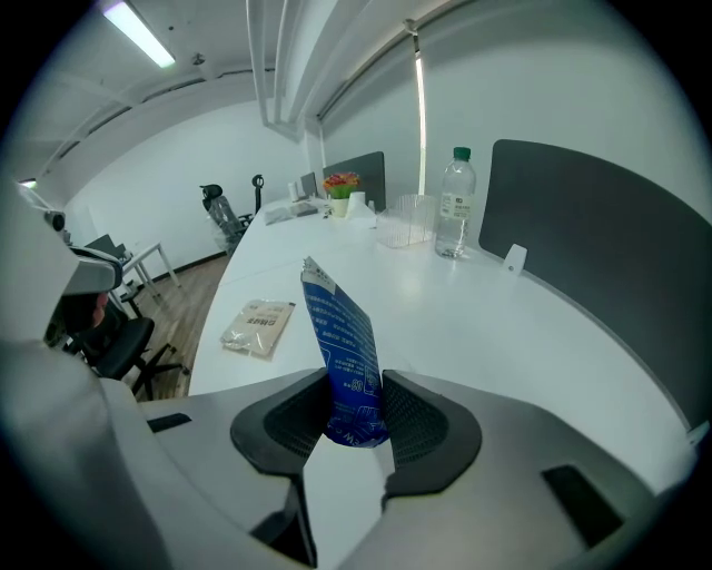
Q: What's the front-to-back distance from the blue packet seen at 342,357 to the spot at pixel 216,381, relative to the camera?
A: About 5.4 cm
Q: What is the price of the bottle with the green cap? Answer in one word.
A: Unknown
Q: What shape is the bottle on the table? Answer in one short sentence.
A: The bottle is roughly cylindrical, narrowing towards the cap.
Q: Which is closest to the camera between the spot at pixel 428,177 and the spot at pixel 477,176?
A: The spot at pixel 477,176
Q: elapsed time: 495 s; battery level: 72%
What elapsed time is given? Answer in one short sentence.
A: The elapsed time is 495 s.
Q: Please determine whether the spot at pixel 349,247 is closer to the camera than the spot at pixel 265,168. (Y/N)
A: Y
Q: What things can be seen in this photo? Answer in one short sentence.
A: A gripper holding a blue packet, a white table with a pale packet, a bottle, a clear container and a flowerpot, plus grey dividers and office chairs.
